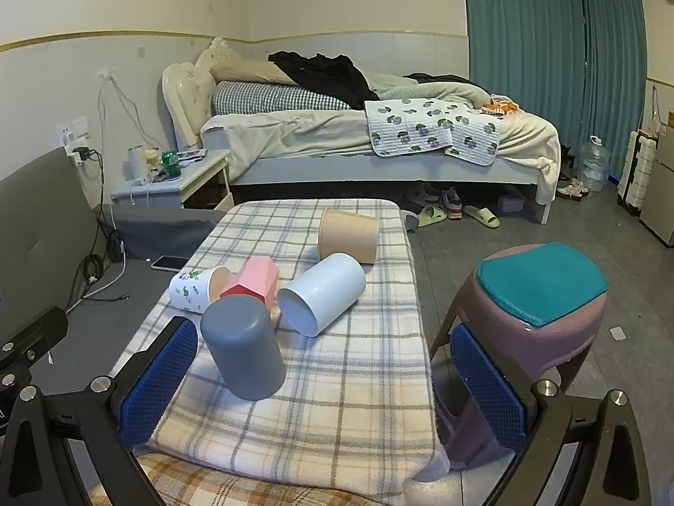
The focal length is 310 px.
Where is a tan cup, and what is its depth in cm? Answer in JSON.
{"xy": [349, 234], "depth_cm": 45.1}
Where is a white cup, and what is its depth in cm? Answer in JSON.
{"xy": [323, 292], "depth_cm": 34.8}
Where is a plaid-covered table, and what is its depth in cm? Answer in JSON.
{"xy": [326, 419], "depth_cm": 26.3}
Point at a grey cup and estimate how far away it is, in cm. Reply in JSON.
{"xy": [242, 347], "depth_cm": 25.0}
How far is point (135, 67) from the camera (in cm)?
110.7
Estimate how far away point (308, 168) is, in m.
1.491
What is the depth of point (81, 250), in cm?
74.7
